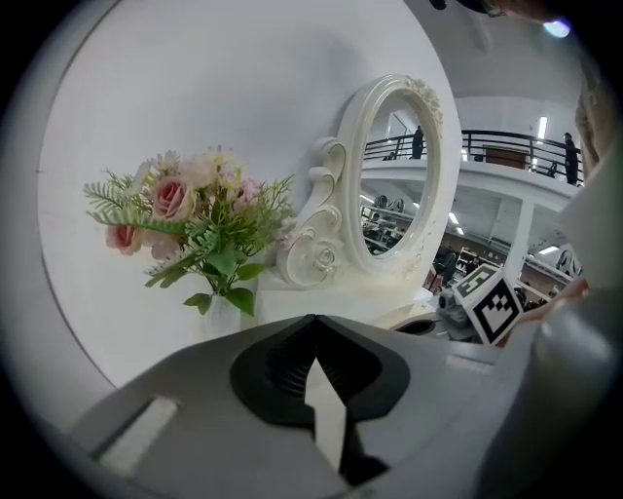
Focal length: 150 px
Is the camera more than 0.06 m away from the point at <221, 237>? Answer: Yes.
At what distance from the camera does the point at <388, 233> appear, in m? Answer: From the lens, the point at <388, 233> is about 3.692 m away.
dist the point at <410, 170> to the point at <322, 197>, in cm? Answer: From the point at <410, 170> to the point at <322, 197> it is 393.2 cm.
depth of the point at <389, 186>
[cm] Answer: The point at <389, 186> has a depth from the camera of 377.3 cm.
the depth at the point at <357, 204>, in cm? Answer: The depth of the point at <357, 204> is 30.5 cm.
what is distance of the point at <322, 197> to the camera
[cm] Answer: The z-distance from the camera to the point at <322, 197> is 28.0 cm.
